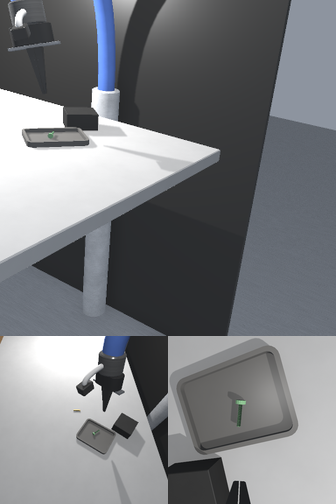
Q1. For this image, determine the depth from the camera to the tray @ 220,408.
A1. Around 22.0 centimetres.

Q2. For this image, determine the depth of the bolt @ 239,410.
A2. Close to 20.8 centimetres.

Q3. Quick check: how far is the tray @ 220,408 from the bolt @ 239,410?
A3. 2.9 centimetres or so.

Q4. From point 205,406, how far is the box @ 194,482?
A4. About 9.4 centimetres, straight-line.

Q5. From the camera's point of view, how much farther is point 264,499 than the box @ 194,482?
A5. It's 3.0 centimetres deeper.

